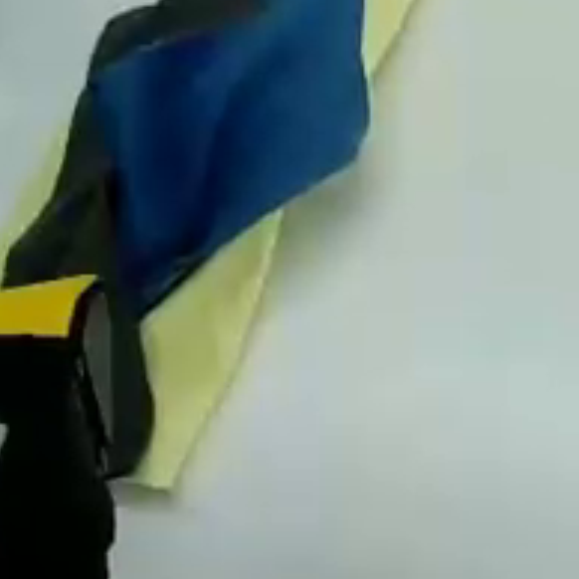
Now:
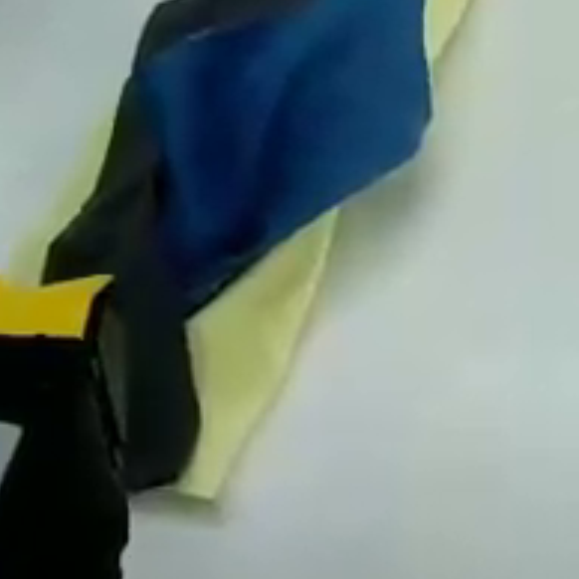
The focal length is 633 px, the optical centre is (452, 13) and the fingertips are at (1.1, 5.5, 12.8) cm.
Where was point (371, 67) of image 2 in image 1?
[312, 79]
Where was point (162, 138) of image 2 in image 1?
[115, 147]
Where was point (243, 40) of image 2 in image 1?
[191, 52]
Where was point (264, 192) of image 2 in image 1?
[211, 198]
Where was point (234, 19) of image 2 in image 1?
[183, 32]
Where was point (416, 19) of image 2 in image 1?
[355, 33]
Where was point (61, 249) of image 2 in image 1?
[19, 254]
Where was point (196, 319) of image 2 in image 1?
[149, 319]
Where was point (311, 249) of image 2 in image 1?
[256, 251]
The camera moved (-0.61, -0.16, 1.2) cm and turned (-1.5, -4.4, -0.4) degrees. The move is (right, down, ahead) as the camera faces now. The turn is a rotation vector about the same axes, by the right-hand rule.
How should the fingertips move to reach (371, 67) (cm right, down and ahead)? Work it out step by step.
Same point in image 1: (312, 79)
Lens distortion: small
Without the rotation = (312, 79) rotated by (1.5, 4.4, 0.4) degrees = (362, 61)
Shift in x = 362 − 371 = -9 px, too small to triangulate
Estimated depth ≈ 25.0 cm
Right of the camera = (x − centre x) × depth / focal length = (371 − 452) × 25.0 / 633 = -3.2 cm
Down from the camera = (y − centre y) × depth / focal length = (67 − 13) × 25.0 / 633 = 2.1 cm
Offset = (right, down, depth) − fingertips = (-3.2, 2.1, 25.0) − (1.1, 5.5, 12.8) = (-4.3, -3.4, 12.2) cm
Between the fingers? no
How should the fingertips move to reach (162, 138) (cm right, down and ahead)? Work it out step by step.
Same point in image 1: (115, 147)
Lens distortion: too large to triangulate
Estimated depth ≈ 20.1 cm
Right of the camera ≈ -10.1 cm
Down from the camera ≈ 4.4 cm
Offset = (right, down, depth) − fingertips = (-10.1, 4.4, 20.1) − (1.1, 5.5, 12.8) = (-11.2, -1.1, 7.3) cm
Between the fingers? no
